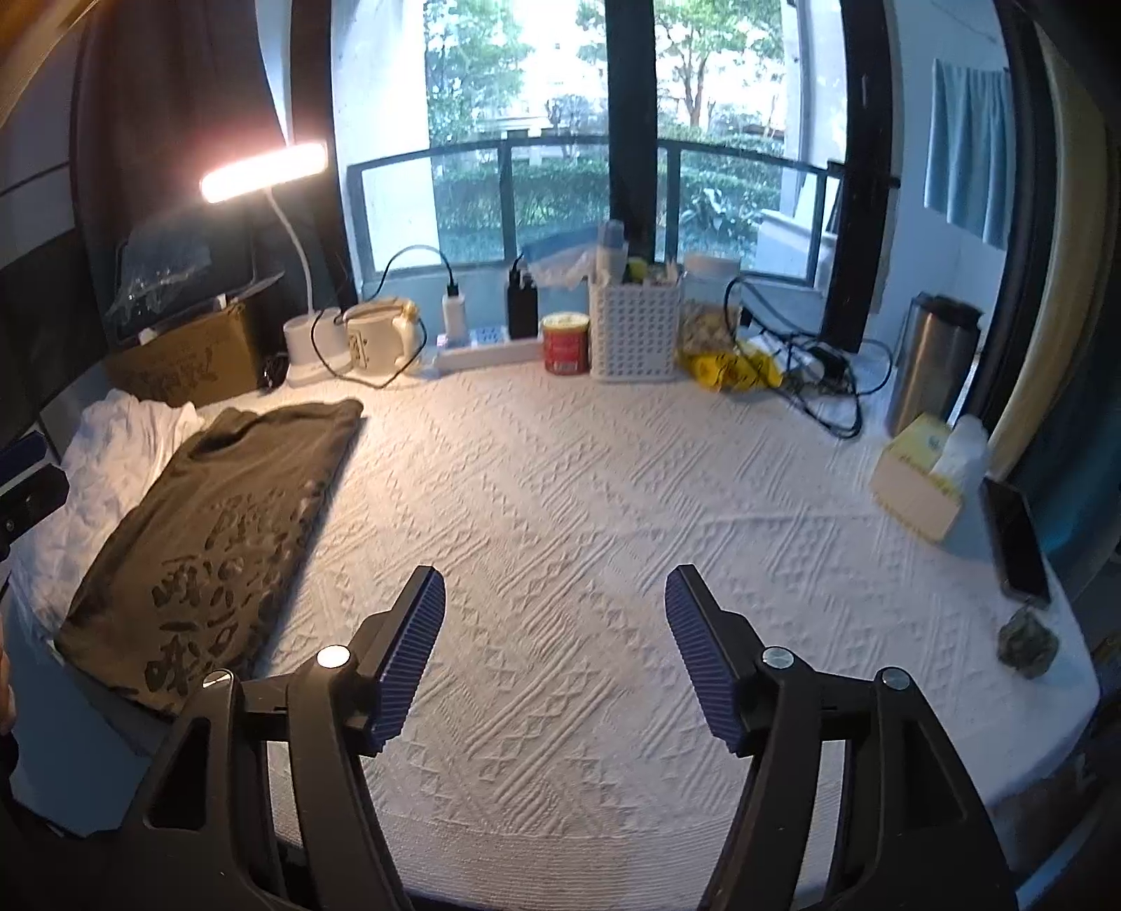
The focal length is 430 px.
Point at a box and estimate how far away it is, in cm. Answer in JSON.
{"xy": [204, 361], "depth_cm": 44.5}
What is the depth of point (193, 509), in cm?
29.5
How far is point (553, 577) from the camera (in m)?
0.274
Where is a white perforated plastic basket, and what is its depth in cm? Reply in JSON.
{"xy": [632, 343], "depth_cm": 45.2}
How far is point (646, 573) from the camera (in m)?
0.270
